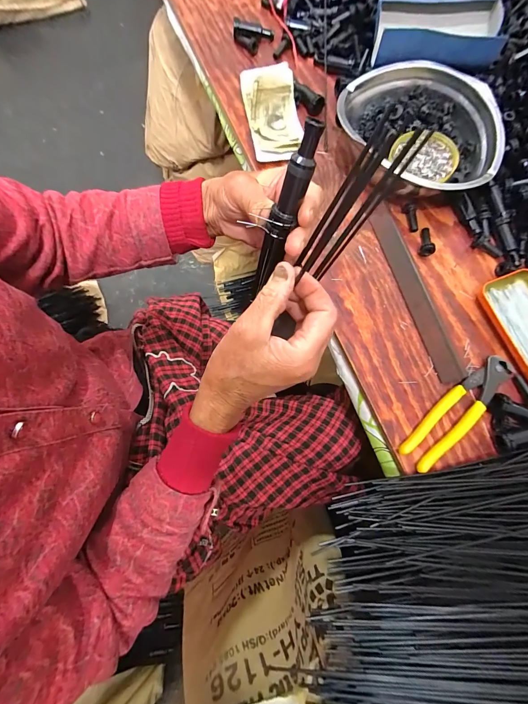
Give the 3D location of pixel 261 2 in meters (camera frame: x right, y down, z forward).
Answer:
(-0.005, -0.616, 0.554)

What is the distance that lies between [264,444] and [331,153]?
0.443 metres

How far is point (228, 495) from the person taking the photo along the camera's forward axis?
0.410m

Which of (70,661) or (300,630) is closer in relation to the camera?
(70,661)

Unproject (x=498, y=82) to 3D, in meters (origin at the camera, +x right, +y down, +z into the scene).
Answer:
(0.324, -0.372, 0.433)

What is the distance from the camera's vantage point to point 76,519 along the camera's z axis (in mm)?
217

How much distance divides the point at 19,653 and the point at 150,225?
34.9 centimetres

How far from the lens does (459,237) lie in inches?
16.91

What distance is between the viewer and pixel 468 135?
442 millimetres

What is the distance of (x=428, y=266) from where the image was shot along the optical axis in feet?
1.356

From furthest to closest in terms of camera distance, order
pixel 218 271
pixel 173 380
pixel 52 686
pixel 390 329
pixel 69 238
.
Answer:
pixel 218 271 → pixel 173 380 → pixel 390 329 → pixel 69 238 → pixel 52 686

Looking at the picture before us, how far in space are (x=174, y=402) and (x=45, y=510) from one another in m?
0.215

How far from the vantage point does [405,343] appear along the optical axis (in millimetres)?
382

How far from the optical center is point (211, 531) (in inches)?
15.65

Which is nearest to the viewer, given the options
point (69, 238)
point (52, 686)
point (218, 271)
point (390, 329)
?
point (52, 686)

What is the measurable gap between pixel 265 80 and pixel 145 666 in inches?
54.28

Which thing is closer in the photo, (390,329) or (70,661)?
(70,661)

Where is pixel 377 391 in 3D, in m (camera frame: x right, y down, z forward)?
(0.134, 0.048, 0.364)

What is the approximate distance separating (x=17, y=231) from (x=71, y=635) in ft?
1.059

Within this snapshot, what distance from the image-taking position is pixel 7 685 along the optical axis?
169 millimetres

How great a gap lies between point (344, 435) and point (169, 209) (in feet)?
1.185

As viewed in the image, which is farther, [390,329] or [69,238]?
[390,329]

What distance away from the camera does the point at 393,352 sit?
379 mm
